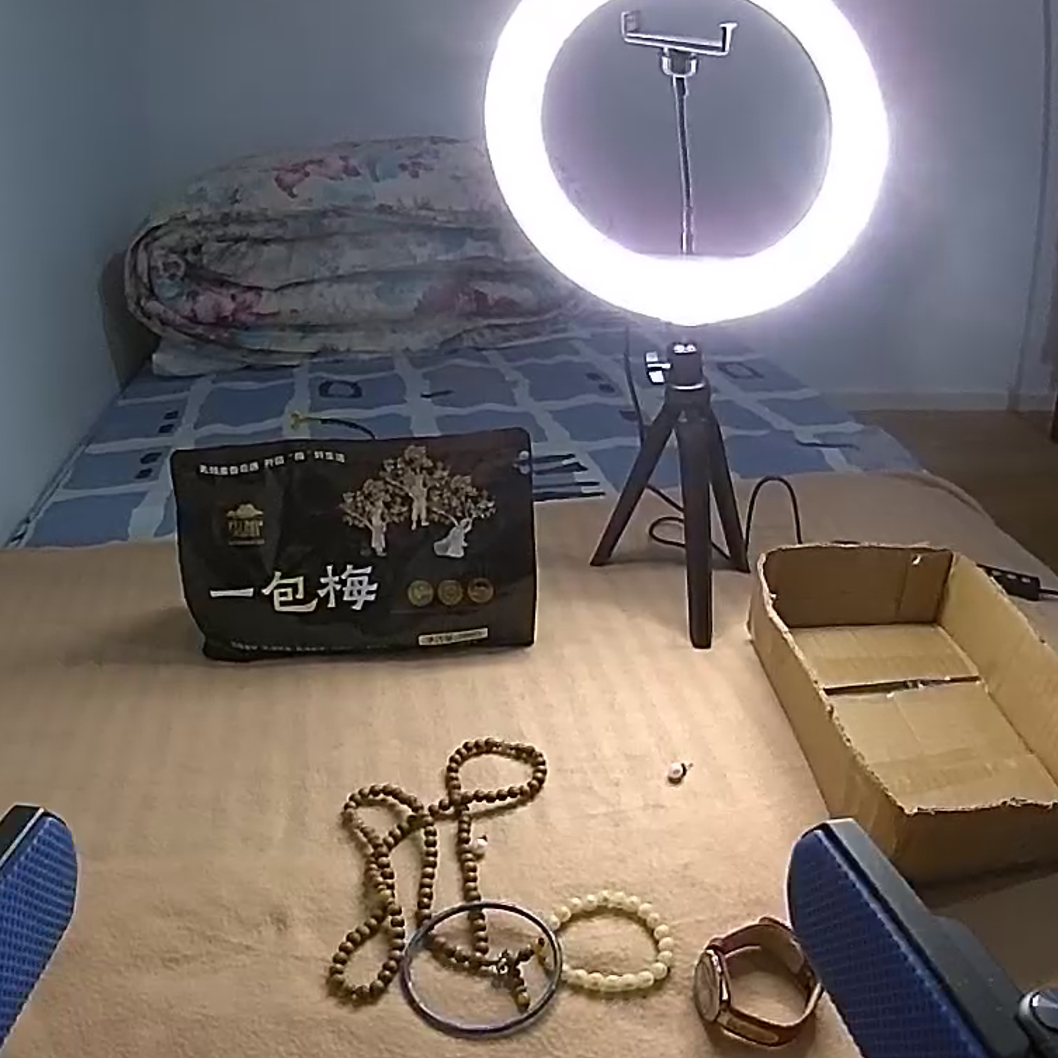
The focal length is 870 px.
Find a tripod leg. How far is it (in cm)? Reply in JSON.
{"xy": [666, 420], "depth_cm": 58.7}
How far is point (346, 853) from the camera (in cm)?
42.9
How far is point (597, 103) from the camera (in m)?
0.478
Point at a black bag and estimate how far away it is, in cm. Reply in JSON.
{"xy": [401, 541], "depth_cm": 56.3}
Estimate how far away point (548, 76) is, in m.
0.463
